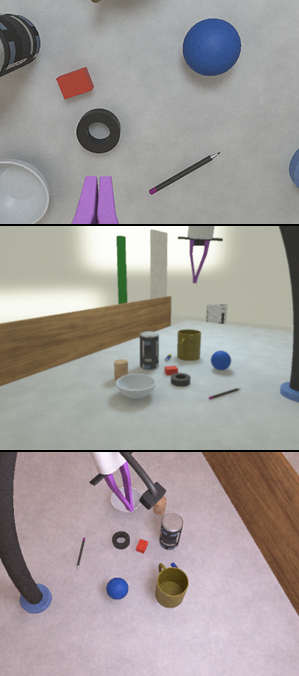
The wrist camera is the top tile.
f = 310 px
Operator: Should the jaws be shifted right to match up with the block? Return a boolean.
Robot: False
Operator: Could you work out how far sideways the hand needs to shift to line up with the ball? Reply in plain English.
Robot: About 10.7 cm right.
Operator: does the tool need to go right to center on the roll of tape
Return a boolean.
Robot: False
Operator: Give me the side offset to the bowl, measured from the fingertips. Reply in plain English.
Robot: 16.1 cm left.
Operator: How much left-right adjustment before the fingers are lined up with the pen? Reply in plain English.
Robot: Best guess: 9.6 cm right.
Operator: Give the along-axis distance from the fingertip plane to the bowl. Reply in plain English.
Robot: That'd be 23.2 cm.
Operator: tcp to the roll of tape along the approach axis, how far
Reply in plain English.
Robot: Around 24.1 cm forward.
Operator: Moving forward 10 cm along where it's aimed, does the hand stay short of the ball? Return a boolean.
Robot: True
